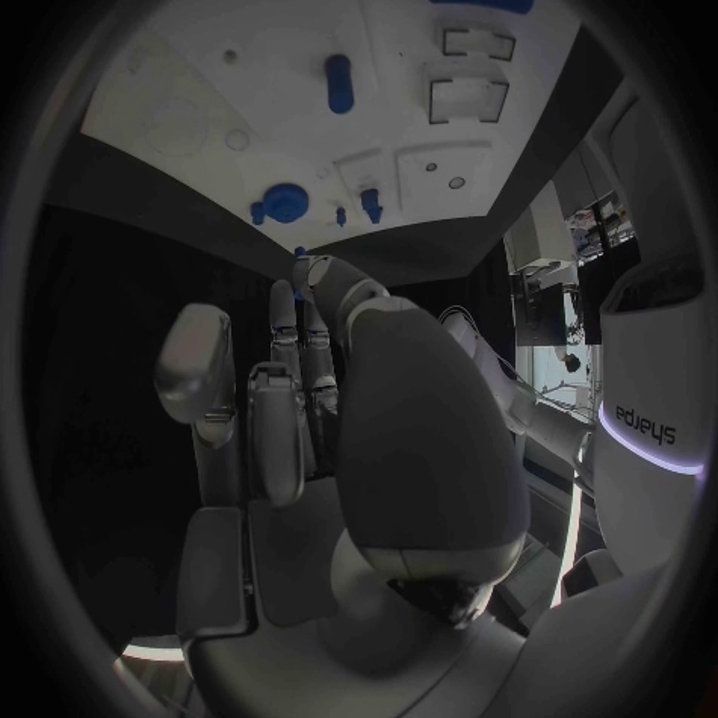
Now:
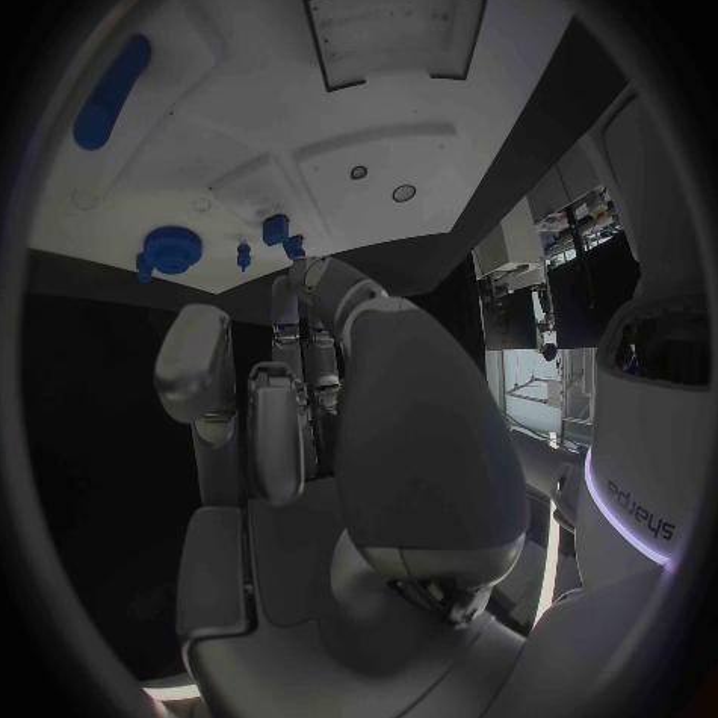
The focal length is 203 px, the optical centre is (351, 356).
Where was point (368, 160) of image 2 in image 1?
[438, 160]
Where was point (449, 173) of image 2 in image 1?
[487, 171]
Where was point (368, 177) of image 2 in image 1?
[436, 170]
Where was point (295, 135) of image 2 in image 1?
[399, 139]
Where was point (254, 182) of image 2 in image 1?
[365, 163]
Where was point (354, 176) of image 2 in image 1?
[428, 169]
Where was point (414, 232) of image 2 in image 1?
[460, 214]
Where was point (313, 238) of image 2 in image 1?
[389, 210]
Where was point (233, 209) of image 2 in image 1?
[344, 179]
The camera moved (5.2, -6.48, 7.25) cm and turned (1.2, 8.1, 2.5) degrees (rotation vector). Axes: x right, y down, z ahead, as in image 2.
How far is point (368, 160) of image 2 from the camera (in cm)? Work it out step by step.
In image 1: (438, 160)
Lens distortion: too large to triangulate
Depth ≈ 12.0 cm
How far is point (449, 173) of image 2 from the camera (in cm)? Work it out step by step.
In image 1: (487, 171)
Lens distortion: too large to triangulate
Depth ≈ 13.8 cm
